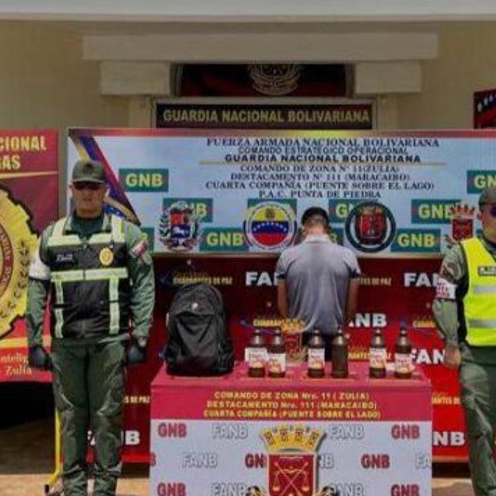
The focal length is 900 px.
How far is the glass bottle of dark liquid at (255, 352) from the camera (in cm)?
500.0
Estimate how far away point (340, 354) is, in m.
4.953
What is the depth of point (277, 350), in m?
4.996
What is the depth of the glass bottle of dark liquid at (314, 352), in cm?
498.8
